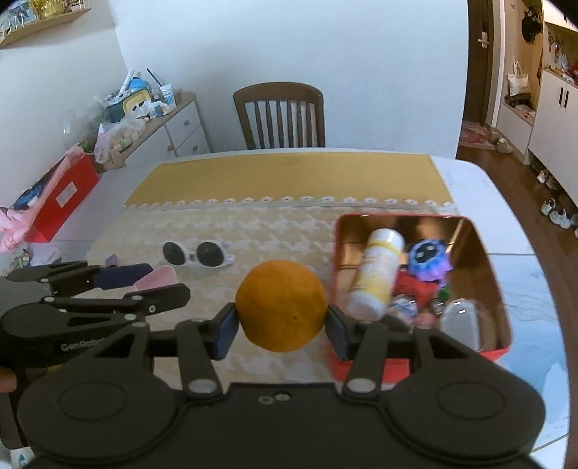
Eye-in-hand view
Q: Where along the depth axis is the spot at 483,271, counting from the camera?
a. 16.8 centimetres b. 24.6 centimetres
A: b.
Q: Let me know the depth of the spot at 134,297.
a. 30.6 centimetres b. 15.2 centimetres
A: b.
Q: Find the depth of the spot at 271,164.
a. 29.7 centimetres b. 53.6 centimetres
A: b.
Q: Depth to the spot at 227,376, please.
a. 48.0 centimetres b. 87.7 centimetres c. 26.2 centimetres d. 14.3 centimetres
A: c.
Q: What is the range offset of the spot at 444,144 behind the spot at 469,310?
a. 126.9 centimetres b. 85.8 centimetres c. 277.7 centimetres d. 187.7 centimetres
A: b.
Q: Looking at this photo, what's the depth of the spot at 401,129?
a. 108.5 centimetres b. 56.2 centimetres
A: a.
